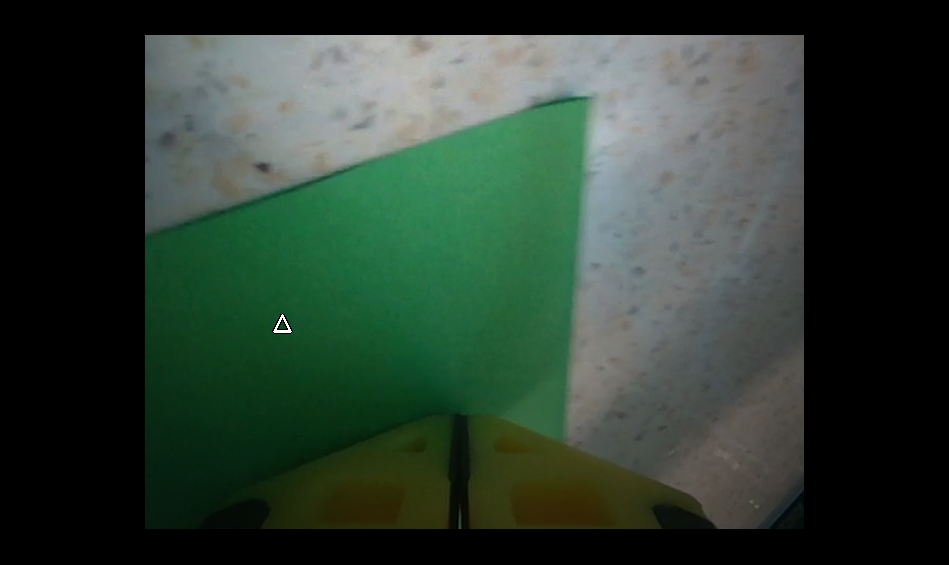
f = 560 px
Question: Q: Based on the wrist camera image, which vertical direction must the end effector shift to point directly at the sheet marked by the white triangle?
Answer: Up

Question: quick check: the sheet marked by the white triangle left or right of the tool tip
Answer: Left

